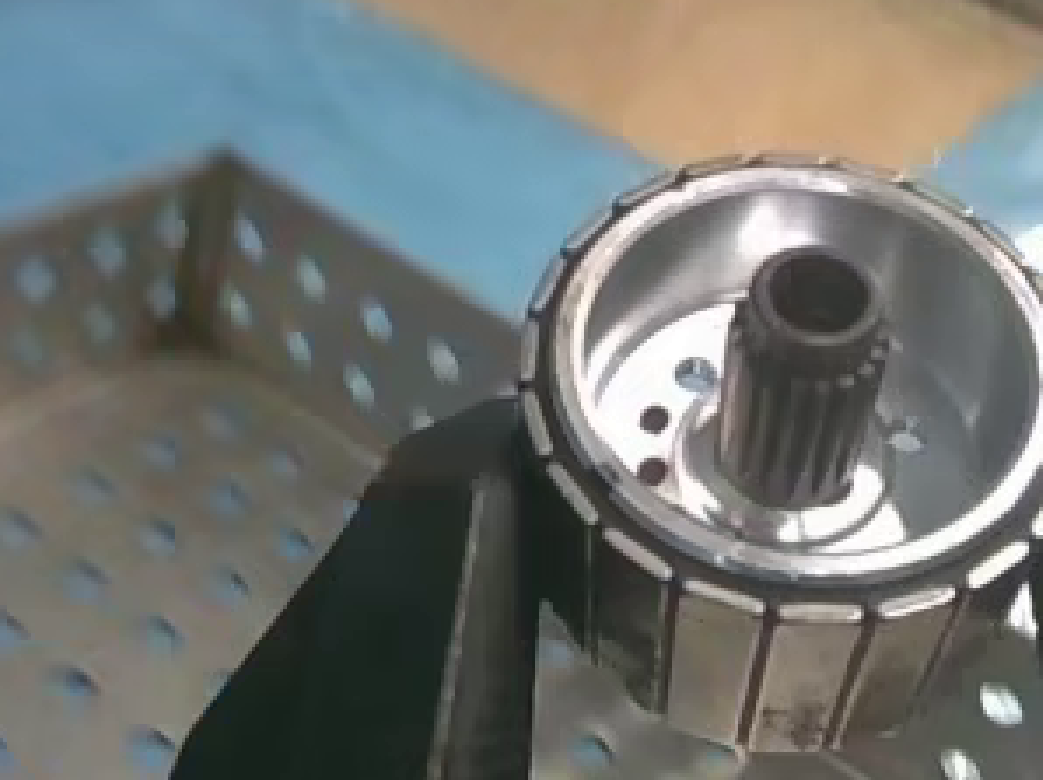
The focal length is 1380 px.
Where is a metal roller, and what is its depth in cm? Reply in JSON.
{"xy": [799, 428], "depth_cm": 8.6}
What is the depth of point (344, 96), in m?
0.361
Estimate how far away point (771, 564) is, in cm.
8.4
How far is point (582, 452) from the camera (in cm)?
8.9
